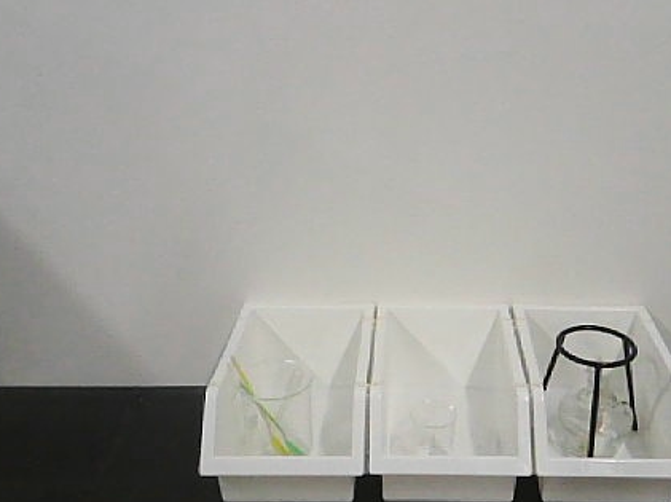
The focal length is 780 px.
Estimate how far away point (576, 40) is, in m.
0.801
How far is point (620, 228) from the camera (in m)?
0.878
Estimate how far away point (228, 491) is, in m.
0.770
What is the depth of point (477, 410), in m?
0.917
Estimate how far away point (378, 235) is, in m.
0.891
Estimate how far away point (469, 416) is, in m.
0.905
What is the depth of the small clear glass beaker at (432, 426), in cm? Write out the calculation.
Opposite edges: (408, 426), (455, 426)
Real size ≈ 5.4 cm
Size in pixels = 455 - 408 = 47 px
Distance from the camera = focal length × real size / size in pixels = 780 × 5.4 / 47 = 89.6 cm
